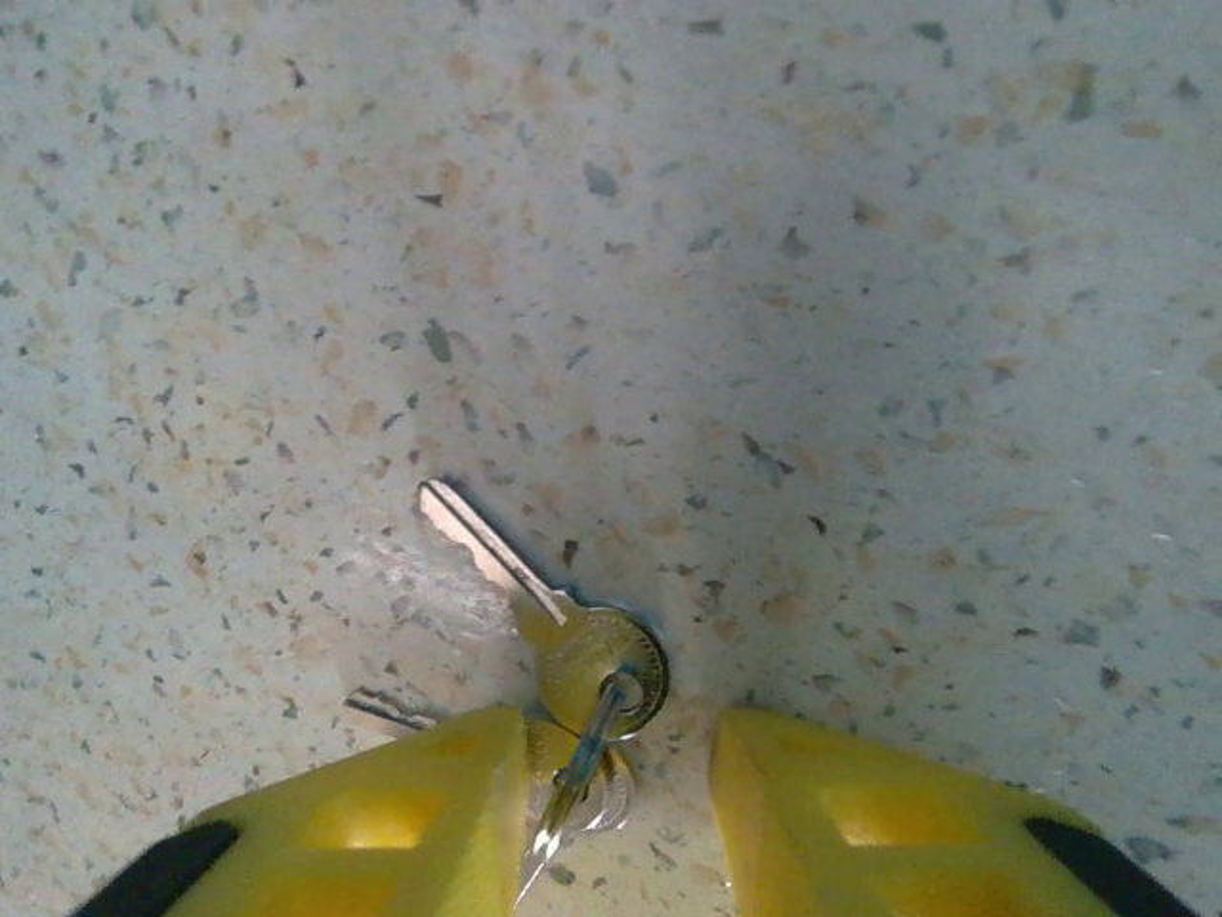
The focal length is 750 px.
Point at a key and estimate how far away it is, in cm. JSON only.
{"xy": [583, 644], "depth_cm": 9.3}
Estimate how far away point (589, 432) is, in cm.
8.6
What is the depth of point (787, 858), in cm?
6.0
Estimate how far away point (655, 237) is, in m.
0.079
